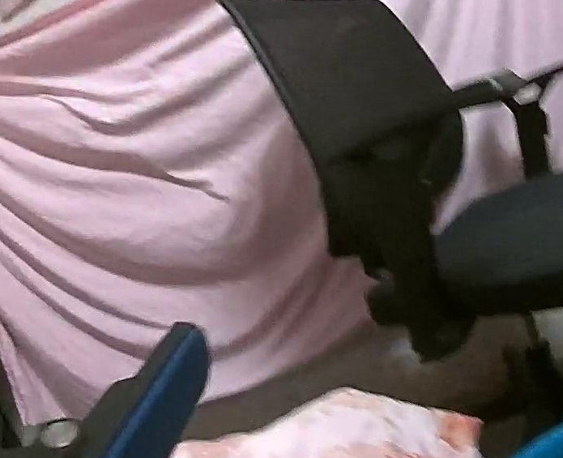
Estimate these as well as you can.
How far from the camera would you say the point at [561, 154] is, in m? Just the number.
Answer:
0.975
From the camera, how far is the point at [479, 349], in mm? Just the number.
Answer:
1117
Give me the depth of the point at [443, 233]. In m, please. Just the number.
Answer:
0.829
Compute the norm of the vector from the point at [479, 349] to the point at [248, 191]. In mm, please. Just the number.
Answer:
662
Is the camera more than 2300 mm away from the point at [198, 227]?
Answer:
No
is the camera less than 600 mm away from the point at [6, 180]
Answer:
No
